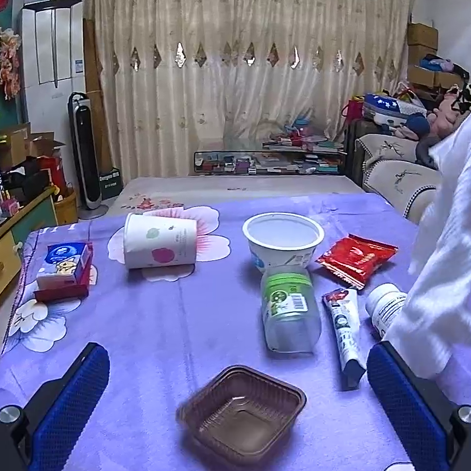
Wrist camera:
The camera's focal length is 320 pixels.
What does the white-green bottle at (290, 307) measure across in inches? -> 2.0 inches
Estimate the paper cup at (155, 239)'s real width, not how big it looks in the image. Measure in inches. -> 3.4 inches
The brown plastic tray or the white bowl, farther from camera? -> the white bowl
